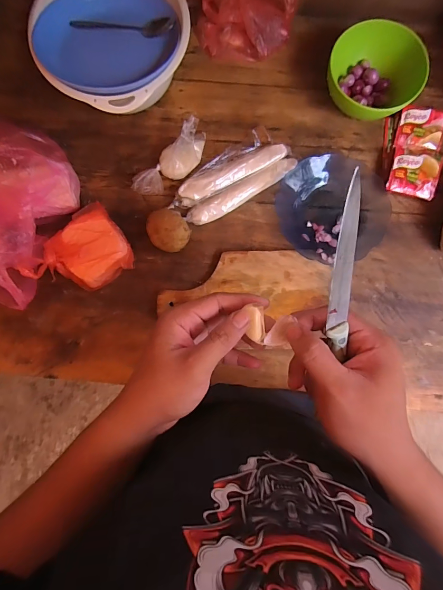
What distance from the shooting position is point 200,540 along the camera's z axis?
19.6 centimetres

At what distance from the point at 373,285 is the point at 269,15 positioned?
18.80 inches

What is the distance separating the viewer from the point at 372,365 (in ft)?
0.82

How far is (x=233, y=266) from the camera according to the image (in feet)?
1.82

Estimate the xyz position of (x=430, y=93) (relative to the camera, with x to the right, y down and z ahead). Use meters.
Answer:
(0.375, -0.364, 0.596)

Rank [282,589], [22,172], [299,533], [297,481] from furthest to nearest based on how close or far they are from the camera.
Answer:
1. [22,172]
2. [297,481]
3. [299,533]
4. [282,589]

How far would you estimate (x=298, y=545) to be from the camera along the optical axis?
0.660ft

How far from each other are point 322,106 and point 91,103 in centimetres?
39.3

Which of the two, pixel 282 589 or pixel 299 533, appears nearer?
pixel 282 589

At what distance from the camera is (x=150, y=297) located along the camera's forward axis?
0.56 meters

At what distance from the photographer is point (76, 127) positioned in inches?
23.45

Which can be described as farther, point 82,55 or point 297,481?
point 82,55

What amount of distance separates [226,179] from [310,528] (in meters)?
0.48

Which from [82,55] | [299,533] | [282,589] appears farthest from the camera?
[82,55]

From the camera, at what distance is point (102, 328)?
0.57m

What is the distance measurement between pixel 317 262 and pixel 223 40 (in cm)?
42.3

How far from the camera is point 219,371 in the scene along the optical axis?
568 mm

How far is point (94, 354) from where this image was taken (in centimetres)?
56.5

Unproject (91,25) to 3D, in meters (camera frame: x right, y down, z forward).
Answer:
(-0.213, -0.443, 0.520)

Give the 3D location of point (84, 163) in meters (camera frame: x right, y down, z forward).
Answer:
(-0.247, -0.238, 0.577)

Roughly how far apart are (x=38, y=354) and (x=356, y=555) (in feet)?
1.73

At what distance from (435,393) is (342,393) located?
0.42 m

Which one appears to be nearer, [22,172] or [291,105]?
[22,172]
